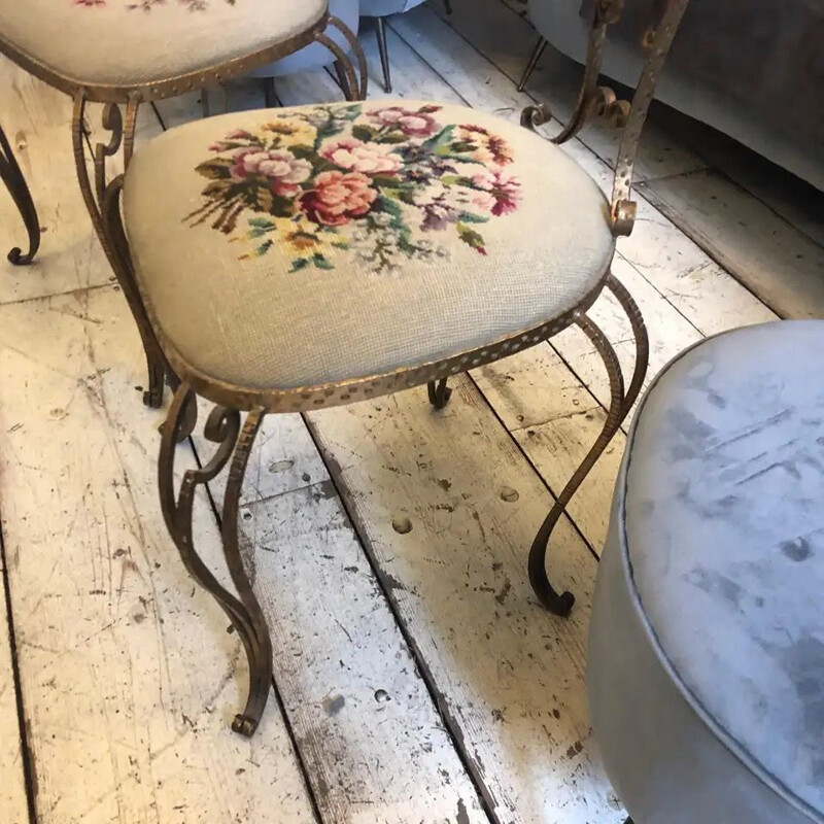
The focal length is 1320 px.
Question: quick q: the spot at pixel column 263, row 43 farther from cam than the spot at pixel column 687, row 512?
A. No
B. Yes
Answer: B.

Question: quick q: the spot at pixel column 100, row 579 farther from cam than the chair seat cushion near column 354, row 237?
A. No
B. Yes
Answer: B.

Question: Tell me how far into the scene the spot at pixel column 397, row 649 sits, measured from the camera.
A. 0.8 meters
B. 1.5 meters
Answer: B.

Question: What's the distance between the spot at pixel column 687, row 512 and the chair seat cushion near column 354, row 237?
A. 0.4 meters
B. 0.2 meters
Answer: A.

